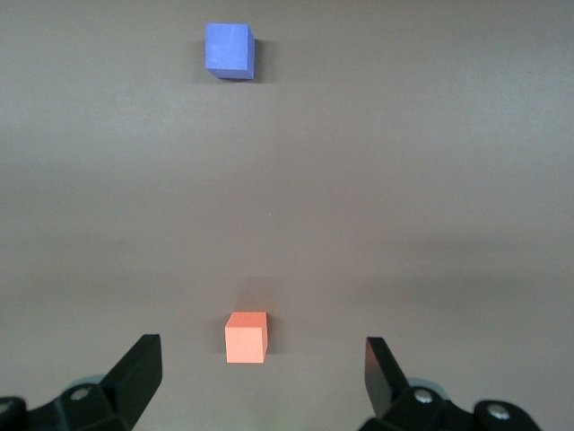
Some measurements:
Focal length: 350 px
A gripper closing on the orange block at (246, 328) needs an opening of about 2.6in.
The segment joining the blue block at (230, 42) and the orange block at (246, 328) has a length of 16.9in.
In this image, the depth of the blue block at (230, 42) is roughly 18.9in.
